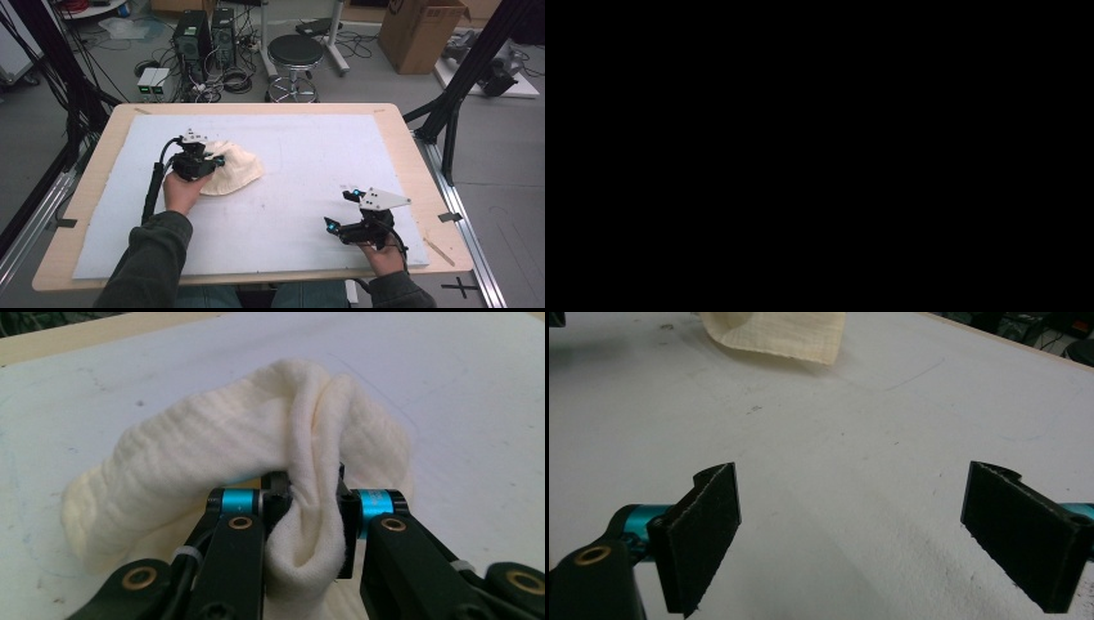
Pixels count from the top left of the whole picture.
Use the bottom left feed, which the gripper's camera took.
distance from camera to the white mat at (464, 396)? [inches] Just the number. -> 10.8
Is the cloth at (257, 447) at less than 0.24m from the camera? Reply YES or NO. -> YES.
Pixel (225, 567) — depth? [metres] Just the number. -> 0.057
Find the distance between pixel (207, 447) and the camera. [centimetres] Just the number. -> 10.9
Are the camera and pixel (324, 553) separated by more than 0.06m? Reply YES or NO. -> YES.
